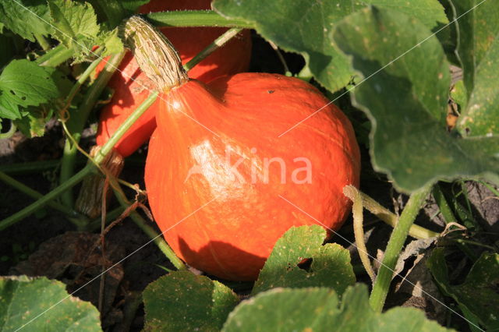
(1) The pumpkin stem at pixel (153, 54) — how long is it? Reply in plain English.
Solution: From one end to the other, the pumpkin stem at pixel (153, 54) is roughly 69mm.
(2) How wide must the gripper open to fit around the pumpkin stem at pixel (153, 54)? Reply in plain English.
Solution: Measured across, the pumpkin stem at pixel (153, 54) comes to 32mm.
(3) width of the orange pumpkin at pixel (246, 168)? Reply in plain English.
Solution: The orange pumpkin at pixel (246, 168) is roughly 182mm across.
